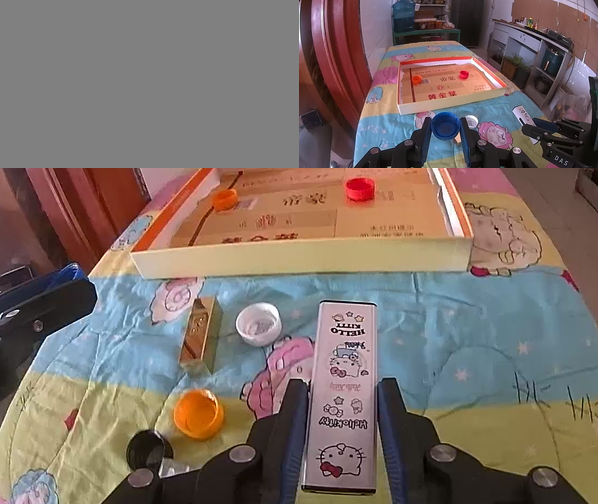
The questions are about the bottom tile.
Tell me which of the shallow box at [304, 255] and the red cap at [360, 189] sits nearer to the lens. the shallow box
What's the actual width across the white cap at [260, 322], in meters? 0.032 meters
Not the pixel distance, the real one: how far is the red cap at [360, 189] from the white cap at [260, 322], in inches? 7.7 inches
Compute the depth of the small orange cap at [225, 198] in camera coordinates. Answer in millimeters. 367 millimeters
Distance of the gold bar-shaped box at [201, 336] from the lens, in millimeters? 216 millimeters
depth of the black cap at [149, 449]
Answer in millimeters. 167 millimeters
